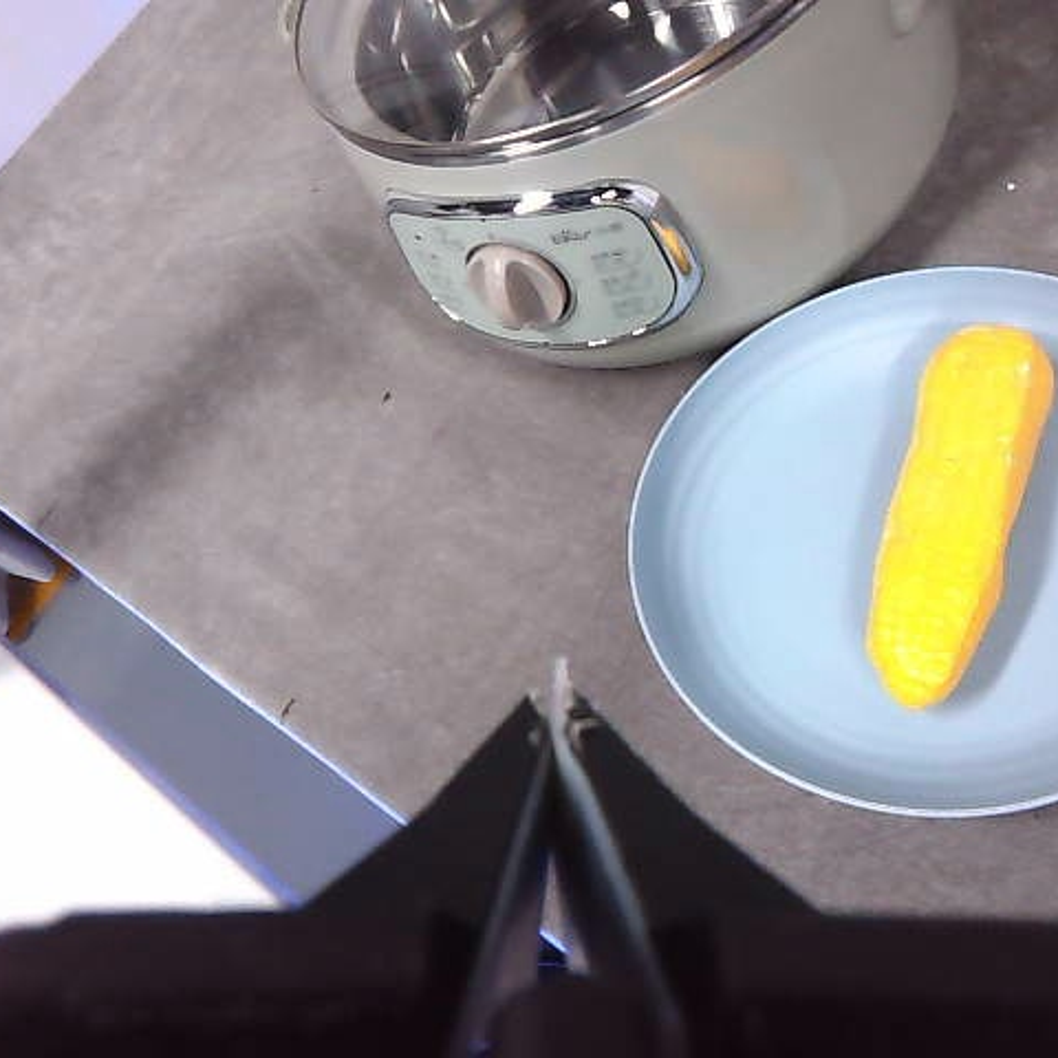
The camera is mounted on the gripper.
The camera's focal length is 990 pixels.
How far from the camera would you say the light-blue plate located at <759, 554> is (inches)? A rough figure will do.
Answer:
I'd say 14 in.
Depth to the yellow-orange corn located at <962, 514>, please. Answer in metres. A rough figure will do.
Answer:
I'd say 0.31 m.
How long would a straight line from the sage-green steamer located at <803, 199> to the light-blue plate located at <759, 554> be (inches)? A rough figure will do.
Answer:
They're about 5 in apart.
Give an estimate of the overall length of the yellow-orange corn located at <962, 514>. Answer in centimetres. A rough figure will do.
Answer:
around 13 cm
